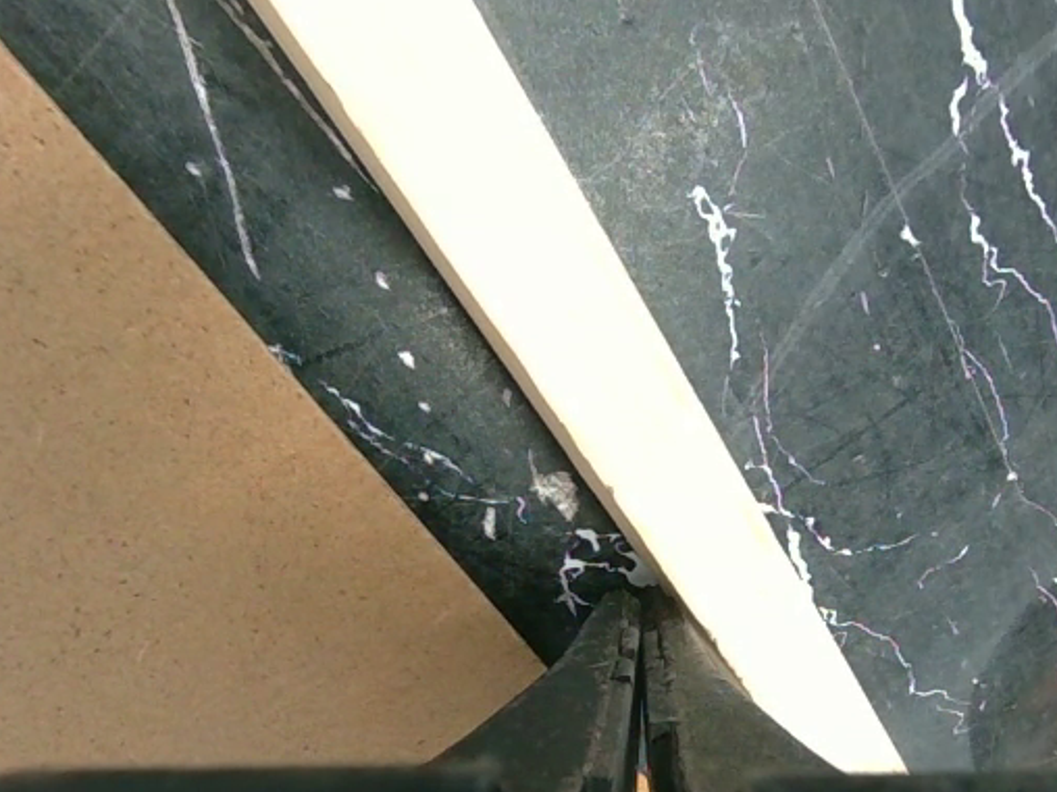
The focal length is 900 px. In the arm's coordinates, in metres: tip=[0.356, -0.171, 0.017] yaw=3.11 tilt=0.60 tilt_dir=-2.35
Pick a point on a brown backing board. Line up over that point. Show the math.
Brown backing board: at (119, 576)
Where the gripper would land: (637, 608)
Error right in the picture ≈ -0.070 m
Error up in the picture ≈ 0.026 m
Picture right, in the arm's axes = (cos(yaw), sin(yaw)) = (cos(3.11), sin(3.11)) = (-1.000, 0.032)
Picture up, in the arm's axes = (-sin(yaw), cos(yaw)) = (-0.032, -1.000)
Move = error right × picture right + error up × picture up = -0.070 × (-1.000, 0.032) + 0.026 × (-0.032, -1.000) = (0.069, -0.028) m
New position = tip + move = (0.356, -0.171) + (0.069, -0.028) = (0.425, -0.199) m
Distance to move = √(0.069² + (-0.028)²) = 0.074 m
Lined up to begin with (within 0.02 m)? 0.074 ≥ 0.02, so no
